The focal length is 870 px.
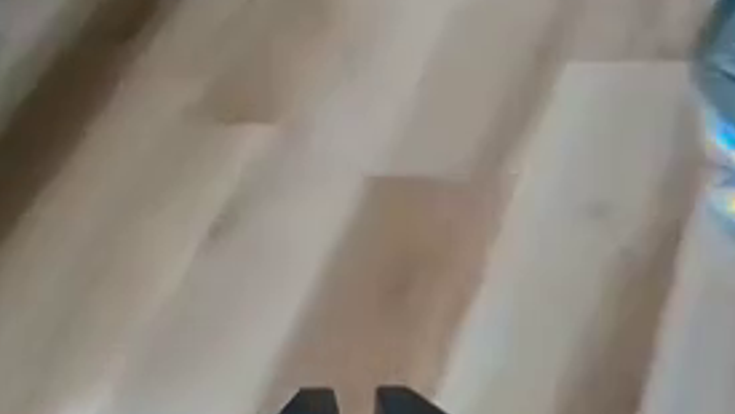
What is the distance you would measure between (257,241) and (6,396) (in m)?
0.09

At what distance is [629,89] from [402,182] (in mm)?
66

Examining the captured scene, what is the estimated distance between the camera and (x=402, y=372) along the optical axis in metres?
0.20

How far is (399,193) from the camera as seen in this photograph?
246 millimetres

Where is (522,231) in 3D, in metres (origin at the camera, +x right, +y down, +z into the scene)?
(0.038, 0.006, 0.223)

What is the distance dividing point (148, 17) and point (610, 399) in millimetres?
258

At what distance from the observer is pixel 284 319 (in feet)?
0.74

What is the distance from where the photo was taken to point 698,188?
216 mm

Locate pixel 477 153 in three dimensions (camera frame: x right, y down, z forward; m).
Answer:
(0.030, -0.014, 0.247)

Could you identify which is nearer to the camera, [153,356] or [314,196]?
[153,356]

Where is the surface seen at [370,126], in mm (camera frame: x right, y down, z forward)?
(0, -24, 270)

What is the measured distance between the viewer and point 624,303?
200 millimetres

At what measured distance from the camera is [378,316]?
218mm

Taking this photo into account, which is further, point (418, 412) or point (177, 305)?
point (177, 305)

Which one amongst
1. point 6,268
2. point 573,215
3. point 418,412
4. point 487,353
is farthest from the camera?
point 6,268

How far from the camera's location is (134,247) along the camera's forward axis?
26.5cm

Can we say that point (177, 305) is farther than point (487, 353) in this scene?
Yes

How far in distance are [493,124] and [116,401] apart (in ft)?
0.43

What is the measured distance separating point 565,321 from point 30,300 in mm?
163

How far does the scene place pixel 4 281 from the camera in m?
0.27

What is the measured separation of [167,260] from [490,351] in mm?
106

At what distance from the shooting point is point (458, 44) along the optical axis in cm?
28.5

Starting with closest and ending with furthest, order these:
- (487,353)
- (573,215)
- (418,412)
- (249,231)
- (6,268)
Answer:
1. (418,412)
2. (487,353)
3. (573,215)
4. (249,231)
5. (6,268)
